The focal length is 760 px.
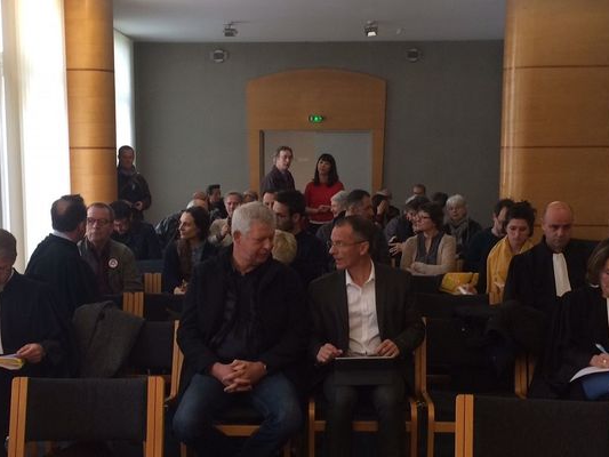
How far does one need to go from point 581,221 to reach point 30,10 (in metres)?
5.87

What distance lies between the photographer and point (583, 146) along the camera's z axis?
25.6 ft

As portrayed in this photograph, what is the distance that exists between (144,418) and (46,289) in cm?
118

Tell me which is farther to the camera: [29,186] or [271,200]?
[29,186]

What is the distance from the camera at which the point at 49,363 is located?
3643 mm

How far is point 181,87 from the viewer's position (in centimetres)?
1334

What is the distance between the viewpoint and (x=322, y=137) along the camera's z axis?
44.7 feet

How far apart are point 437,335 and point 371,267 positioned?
600mm

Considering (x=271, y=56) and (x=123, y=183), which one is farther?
(x=271, y=56)

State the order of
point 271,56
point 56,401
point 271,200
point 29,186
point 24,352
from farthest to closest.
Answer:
point 271,56 → point 29,186 → point 271,200 → point 24,352 → point 56,401

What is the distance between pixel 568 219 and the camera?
4544mm

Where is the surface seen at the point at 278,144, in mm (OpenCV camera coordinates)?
(-472, -1508, 13621)

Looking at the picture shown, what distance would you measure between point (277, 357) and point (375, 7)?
749cm

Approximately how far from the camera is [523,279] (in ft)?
14.8

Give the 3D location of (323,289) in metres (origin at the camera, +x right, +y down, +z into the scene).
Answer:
(0.10, 0.31, 3.84)

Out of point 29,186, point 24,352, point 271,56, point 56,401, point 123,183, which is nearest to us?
point 56,401

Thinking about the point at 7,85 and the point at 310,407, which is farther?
the point at 7,85

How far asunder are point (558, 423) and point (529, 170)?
5.68 meters

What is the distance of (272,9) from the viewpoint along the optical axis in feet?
33.7

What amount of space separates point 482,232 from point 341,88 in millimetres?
7388

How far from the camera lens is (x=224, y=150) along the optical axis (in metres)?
13.4

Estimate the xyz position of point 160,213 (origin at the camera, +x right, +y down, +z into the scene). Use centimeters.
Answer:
(-254, -27, 1338)

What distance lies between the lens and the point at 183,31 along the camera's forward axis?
12131 mm
